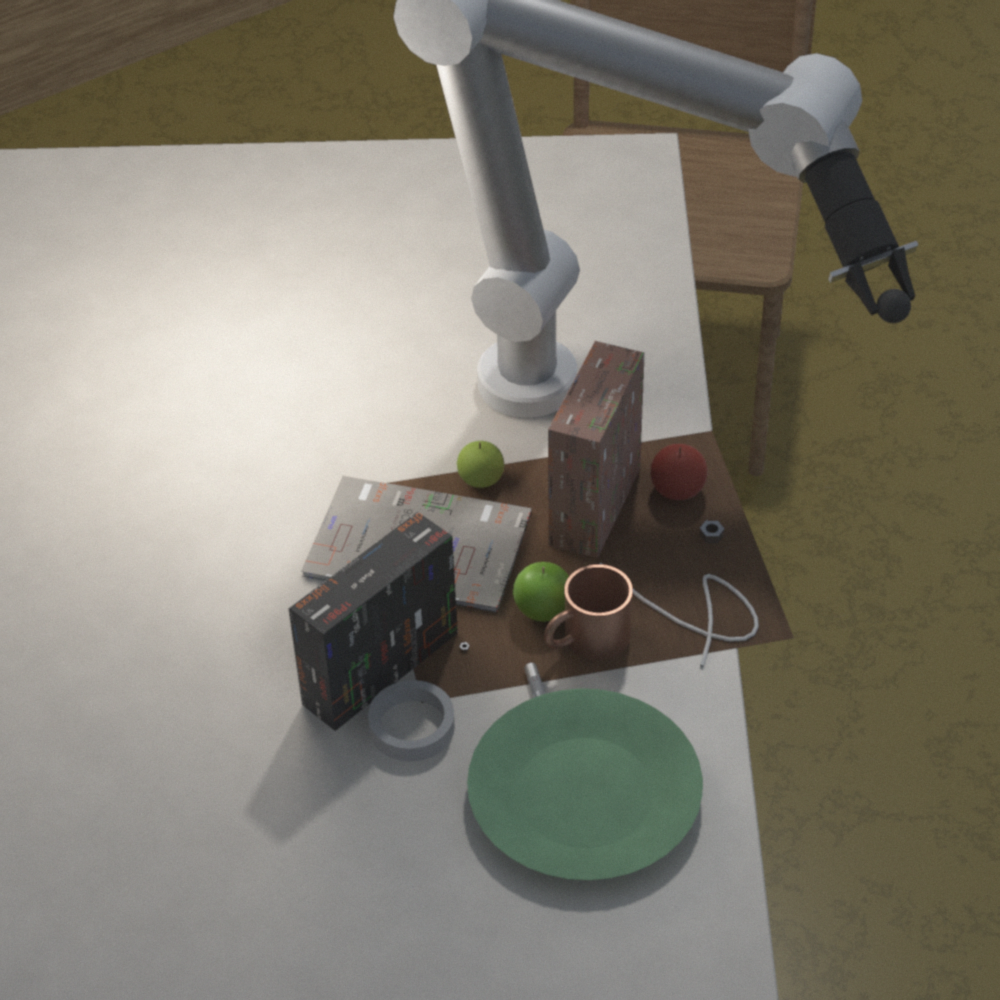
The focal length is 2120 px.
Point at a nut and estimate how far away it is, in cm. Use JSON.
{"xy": [711, 536], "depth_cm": 260.5}
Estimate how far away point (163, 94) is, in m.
4.73
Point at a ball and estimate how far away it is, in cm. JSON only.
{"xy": [893, 306], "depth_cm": 241.7}
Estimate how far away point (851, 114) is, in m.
2.50
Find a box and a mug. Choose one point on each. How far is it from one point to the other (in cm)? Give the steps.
Box: pixel (374, 620), depth ~ 236.4 cm
Mug: pixel (595, 613), depth ~ 243.3 cm
Offset across the image ~ 25.0 cm
Depth offset = 243.3 - 236.4 = 6.9 cm
Total distance = sqrt(offset across the image**2 + depth offset**2) = sqrt(25.0**2 + 6.9**2) = 25.9 cm
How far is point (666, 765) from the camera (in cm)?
236.7
